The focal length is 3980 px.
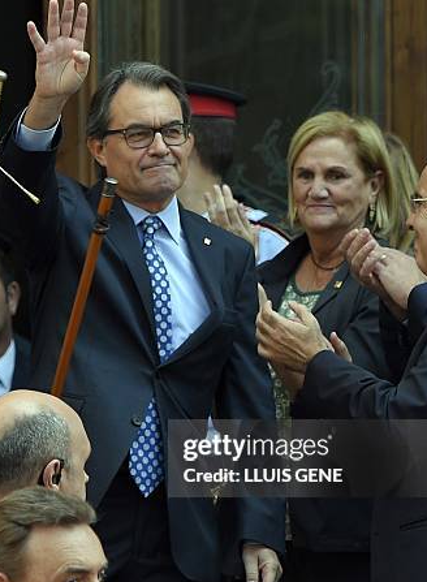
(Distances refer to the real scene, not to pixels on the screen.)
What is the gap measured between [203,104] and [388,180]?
1436 mm

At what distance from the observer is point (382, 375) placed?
1073cm

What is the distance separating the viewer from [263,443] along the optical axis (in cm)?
1056

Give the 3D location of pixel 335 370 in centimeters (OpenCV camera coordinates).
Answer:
(29, 19, 957)

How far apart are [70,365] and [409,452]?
1185 mm

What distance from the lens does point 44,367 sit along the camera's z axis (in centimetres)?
1019

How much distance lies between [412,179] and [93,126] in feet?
5.33

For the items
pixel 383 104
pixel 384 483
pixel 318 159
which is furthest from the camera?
pixel 383 104

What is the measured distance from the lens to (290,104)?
586 inches

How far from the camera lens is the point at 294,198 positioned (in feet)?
38.7

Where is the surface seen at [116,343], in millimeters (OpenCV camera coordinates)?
(-250, 134, 10249)

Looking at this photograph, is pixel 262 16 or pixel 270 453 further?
pixel 262 16

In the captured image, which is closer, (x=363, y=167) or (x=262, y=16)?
(x=363, y=167)

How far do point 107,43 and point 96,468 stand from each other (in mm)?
4998

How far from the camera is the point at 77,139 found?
48.4ft

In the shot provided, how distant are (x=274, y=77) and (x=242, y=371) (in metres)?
4.40

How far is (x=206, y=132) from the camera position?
12950 mm

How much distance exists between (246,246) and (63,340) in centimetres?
100

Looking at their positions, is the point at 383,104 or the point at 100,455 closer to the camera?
the point at 100,455

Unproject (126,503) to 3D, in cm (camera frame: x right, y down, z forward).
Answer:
(-22, 54, 1003)

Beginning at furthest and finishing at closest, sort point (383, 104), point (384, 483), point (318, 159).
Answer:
1. point (383, 104)
2. point (318, 159)
3. point (384, 483)

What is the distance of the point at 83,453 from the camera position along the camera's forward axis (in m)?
8.73

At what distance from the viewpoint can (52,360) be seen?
33.4 feet
